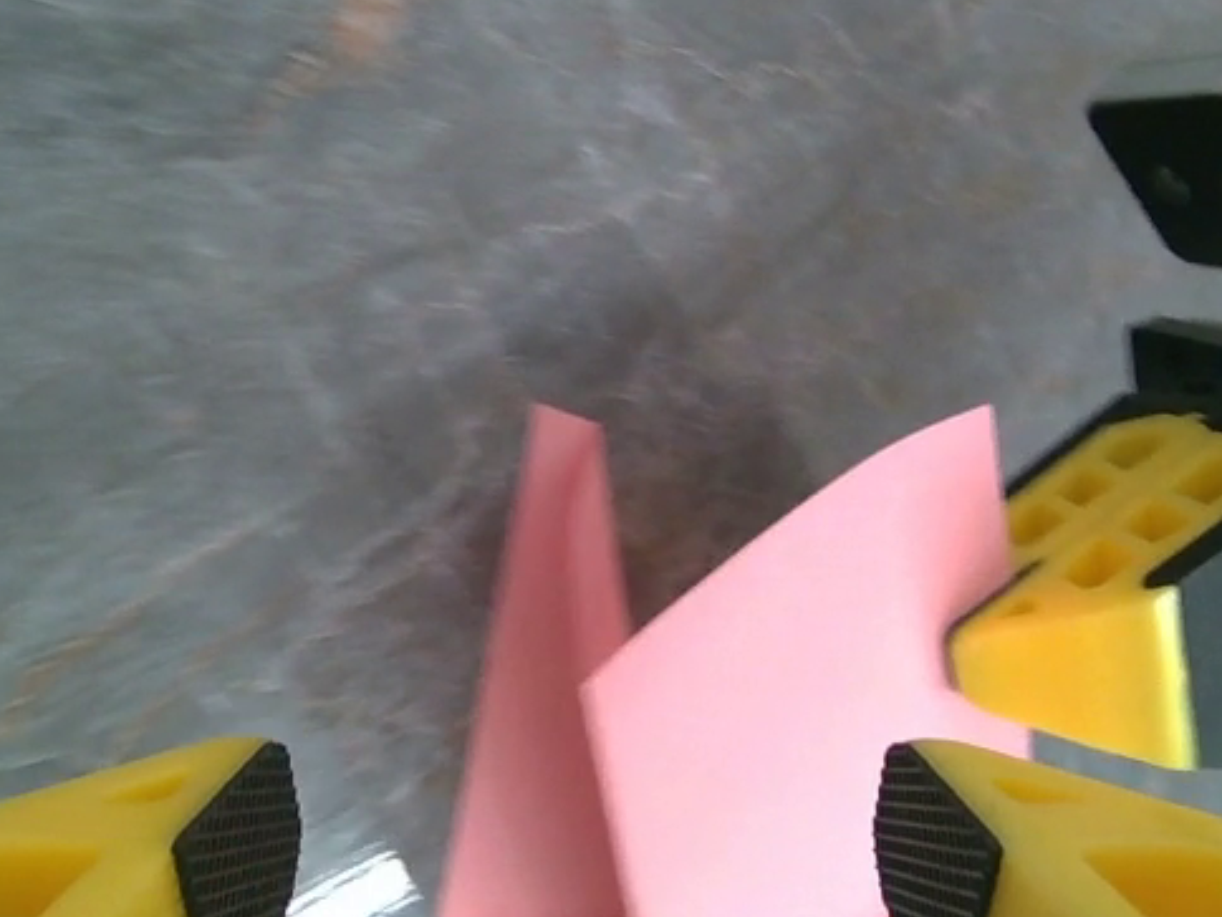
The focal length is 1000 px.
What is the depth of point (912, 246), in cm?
27.3
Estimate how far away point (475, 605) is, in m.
0.175
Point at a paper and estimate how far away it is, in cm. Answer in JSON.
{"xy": [672, 779], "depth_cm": 14.9}
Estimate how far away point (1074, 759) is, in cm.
31.1
